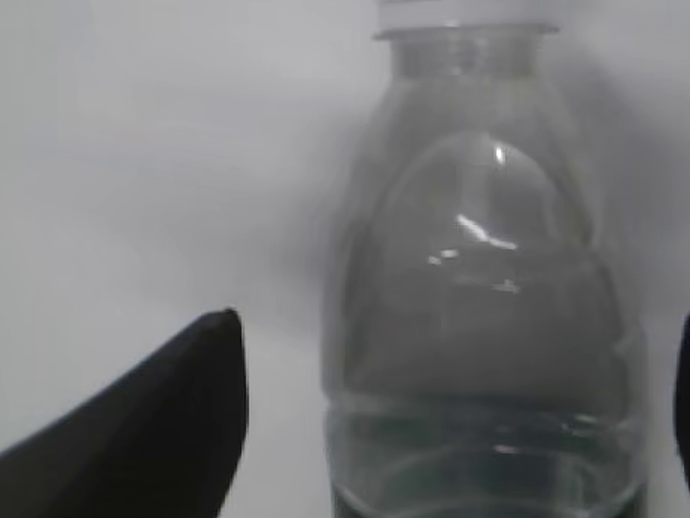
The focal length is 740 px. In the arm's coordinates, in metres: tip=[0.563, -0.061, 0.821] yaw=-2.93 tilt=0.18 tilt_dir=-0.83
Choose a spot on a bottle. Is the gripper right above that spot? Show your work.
Bottle: pixel (480, 332)
Spot straight below the gripper: (467, 287)
Offset right in the picture: about 0.002 m
Offset up in the picture: about -0.009 m
Picture right, in the arm's axes = (cos(yaw), sin(yaw)) = (cos(-2.93), sin(-2.93)) = (-0.978, -0.210)
Picture up, in the arm's axes = (-sin(yaw), cos(yaw)) = (0.210, -0.978)
Move = offset right * picture right + offset up * picture up = 0.002 * (-0.978, -0.210) + (-0.009) * (0.210, -0.978) = (-0.004, 0.008) m
New position = tip + move = (0.563, -0.061) + (-0.004, 0.008) = (0.559, -0.053) m
Distance to move = sqrt((-0.004)^2 + 0.008^2) = 0.009 m
Lined up (within 0.02 m)? 0.009 < 0.02, so yes
